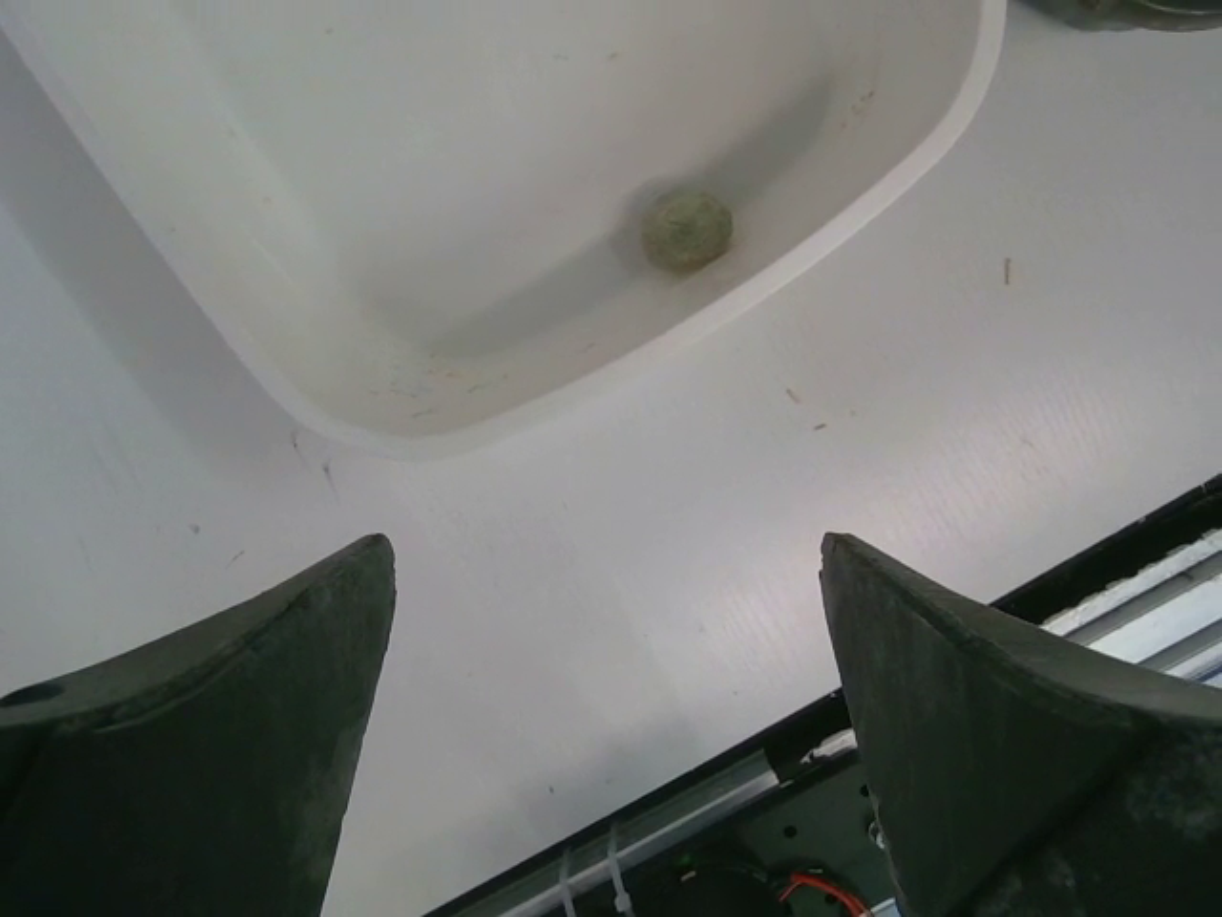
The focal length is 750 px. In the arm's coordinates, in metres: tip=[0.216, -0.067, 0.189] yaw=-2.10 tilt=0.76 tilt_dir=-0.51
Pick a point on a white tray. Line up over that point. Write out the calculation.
White tray: pixel (396, 191)
Where the gripper would land: (618, 454)
Offset right in the image: about -0.091 m
Offset up in the image: about 0.112 m
Image right, in the arm's axes = (cos(yaw), sin(yaw)) = (cos(-2.10), sin(-2.10)) = (-0.505, -0.863)
Image up, in the arm's axes = (-sin(yaw), cos(yaw)) = (0.863, -0.505)
Move = offset right * image right + offset up * image up = -0.091 * (-0.505, -0.863) + 0.112 * (0.863, -0.505) = (0.143, 0.022) m
Goal = tip + move = (0.216, -0.067) + (0.143, 0.022) = (0.359, -0.045) m
Length of the move = sqrt(0.143^2 + 0.022^2) = 0.145 m
Lined up before the move (within 0.02 m)? 0.145 >= 0.02, so no
